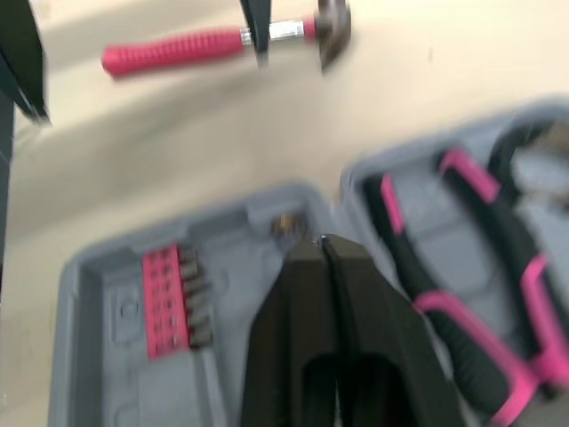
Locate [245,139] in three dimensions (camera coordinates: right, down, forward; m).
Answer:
(-0.023, -0.045, 0.204)

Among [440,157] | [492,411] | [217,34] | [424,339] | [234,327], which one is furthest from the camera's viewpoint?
[217,34]

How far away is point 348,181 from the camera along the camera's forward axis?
0.156 metres

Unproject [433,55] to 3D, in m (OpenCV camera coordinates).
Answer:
(0.095, -0.102, 0.220)

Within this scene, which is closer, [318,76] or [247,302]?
[247,302]

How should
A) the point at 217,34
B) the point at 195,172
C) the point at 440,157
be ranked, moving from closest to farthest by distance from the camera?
the point at 440,157, the point at 195,172, the point at 217,34

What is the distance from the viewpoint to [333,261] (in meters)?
0.076

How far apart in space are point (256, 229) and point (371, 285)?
93 mm

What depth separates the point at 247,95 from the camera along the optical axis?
225 mm

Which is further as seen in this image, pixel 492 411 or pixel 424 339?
pixel 492 411

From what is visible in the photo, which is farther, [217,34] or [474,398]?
[217,34]

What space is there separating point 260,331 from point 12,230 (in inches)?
8.04

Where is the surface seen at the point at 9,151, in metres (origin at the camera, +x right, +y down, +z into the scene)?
(-0.188, -0.043, 0.233)

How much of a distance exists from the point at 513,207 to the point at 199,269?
129 mm

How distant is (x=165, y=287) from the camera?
0.475 ft

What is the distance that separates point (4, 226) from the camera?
19.6 centimetres

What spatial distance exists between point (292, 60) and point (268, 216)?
13.5 centimetres

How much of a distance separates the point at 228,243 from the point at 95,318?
0.213ft

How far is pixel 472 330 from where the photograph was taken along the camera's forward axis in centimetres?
11.4

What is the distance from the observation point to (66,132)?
0.236m

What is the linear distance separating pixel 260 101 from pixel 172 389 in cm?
16.7

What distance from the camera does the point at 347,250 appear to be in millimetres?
80

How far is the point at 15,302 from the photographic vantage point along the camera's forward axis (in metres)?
0.171
